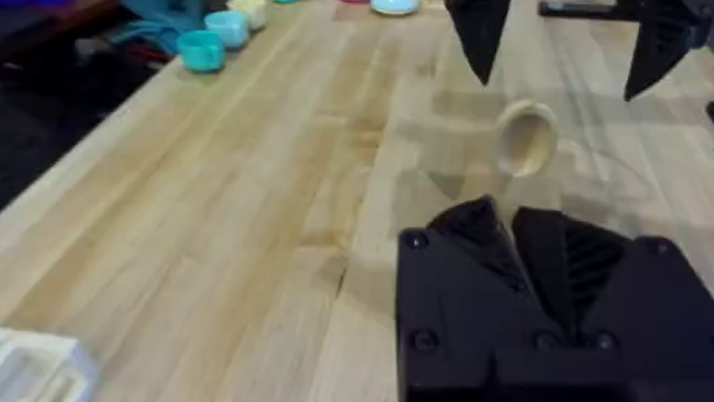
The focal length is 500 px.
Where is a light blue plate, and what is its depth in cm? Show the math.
Position in the image: (394, 3)
Opposite edges: (371, 4), (419, 4)
Size in the image = 419 - 371 = 48 px
Actual size: about 8.0 cm
Depth = focal length * actual size / size in the image = 500 * 8.0 / 48 = 83.3 cm
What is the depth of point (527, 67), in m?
0.689
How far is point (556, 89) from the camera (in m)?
0.640
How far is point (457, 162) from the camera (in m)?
0.514
